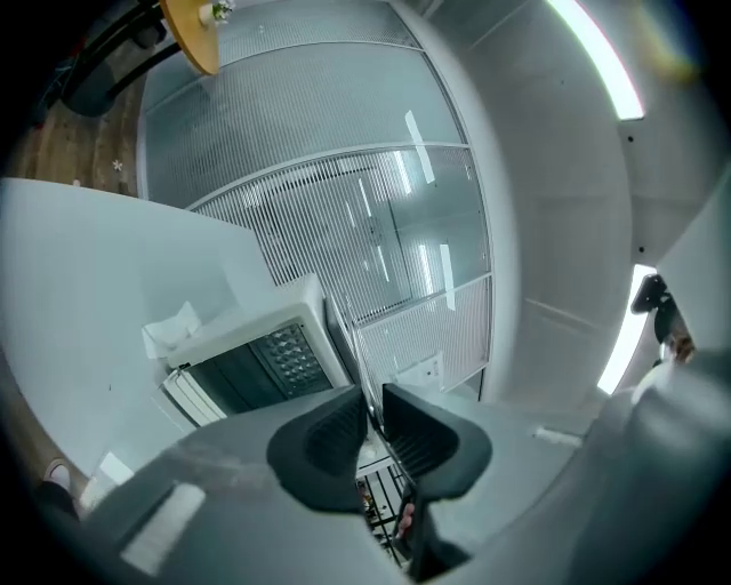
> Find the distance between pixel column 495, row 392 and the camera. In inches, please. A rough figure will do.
about 77 inches
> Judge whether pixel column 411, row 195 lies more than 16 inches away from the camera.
yes
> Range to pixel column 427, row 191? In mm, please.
about 1011 millimeters
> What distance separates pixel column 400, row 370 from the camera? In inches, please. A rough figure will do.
about 51 inches
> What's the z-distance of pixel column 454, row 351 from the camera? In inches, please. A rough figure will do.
about 57 inches
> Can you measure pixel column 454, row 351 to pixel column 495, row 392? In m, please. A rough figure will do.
about 1.45 meters
